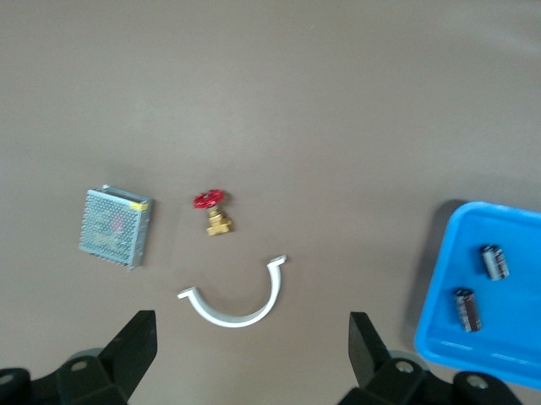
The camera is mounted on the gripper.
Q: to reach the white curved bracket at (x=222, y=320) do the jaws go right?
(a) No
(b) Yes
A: a
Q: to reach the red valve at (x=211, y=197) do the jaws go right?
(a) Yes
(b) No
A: b
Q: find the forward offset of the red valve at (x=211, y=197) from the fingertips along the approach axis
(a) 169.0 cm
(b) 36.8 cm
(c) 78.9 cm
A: b
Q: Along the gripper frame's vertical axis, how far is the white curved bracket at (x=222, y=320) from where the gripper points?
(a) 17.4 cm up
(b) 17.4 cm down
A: b
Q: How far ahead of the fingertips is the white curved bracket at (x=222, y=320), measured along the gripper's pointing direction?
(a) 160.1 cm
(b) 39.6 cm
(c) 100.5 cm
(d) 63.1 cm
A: b
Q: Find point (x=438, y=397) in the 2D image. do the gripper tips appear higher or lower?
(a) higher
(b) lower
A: a
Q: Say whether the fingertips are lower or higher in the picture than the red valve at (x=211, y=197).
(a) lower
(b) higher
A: a
